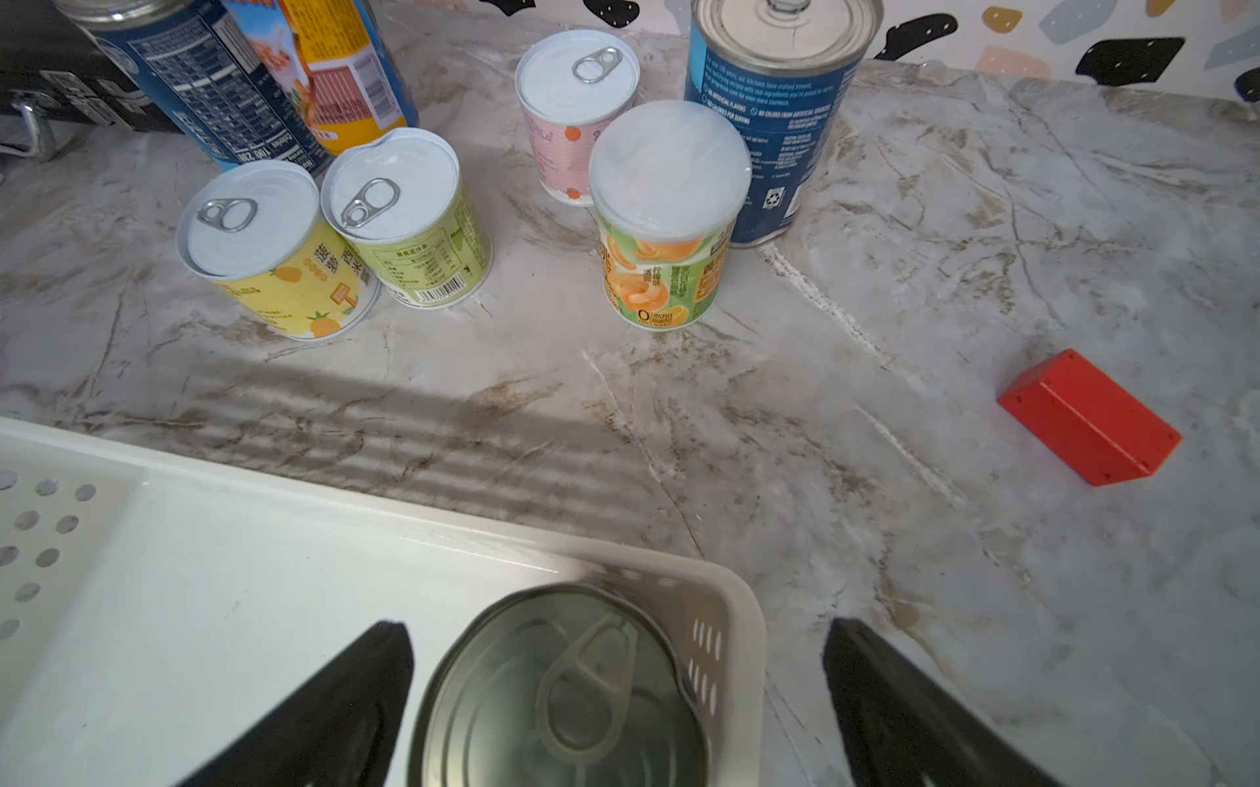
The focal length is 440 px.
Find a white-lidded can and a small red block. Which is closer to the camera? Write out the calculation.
White-lidded can: at (396, 201), depth ≈ 23.6 cm
Small red block: at (1113, 441), depth ≈ 20.9 cm
Depths: 20.9 < 23.6
Answer: small red block
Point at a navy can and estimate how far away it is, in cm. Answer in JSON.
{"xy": [776, 53], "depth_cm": 19.7}
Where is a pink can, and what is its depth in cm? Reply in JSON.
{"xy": [579, 69], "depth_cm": 26.9}
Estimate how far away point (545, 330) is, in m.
0.27
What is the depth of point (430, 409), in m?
0.26
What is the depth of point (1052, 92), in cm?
32.7
